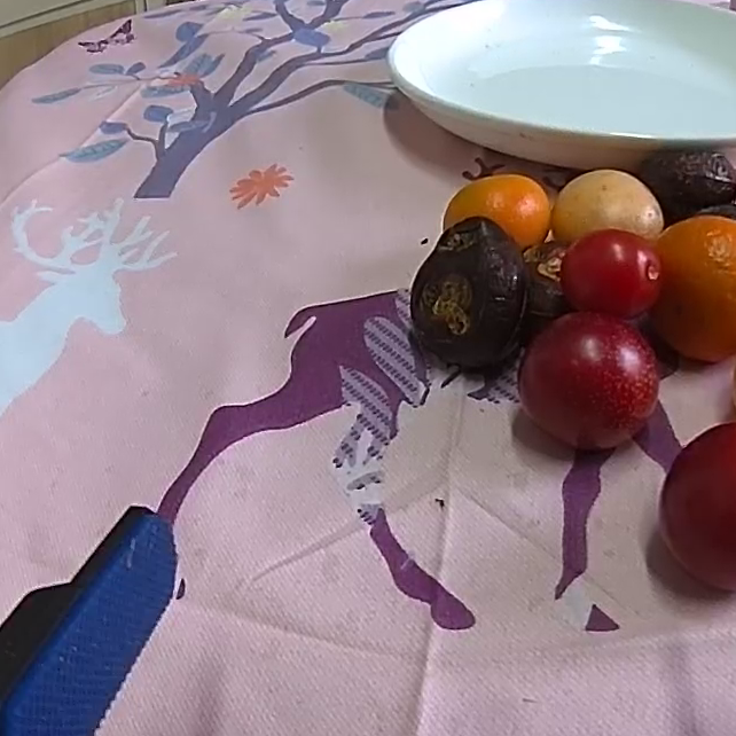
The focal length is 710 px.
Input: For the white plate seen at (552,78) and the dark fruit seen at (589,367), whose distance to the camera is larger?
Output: The white plate sits farther back.
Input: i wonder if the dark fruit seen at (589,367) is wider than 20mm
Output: yes
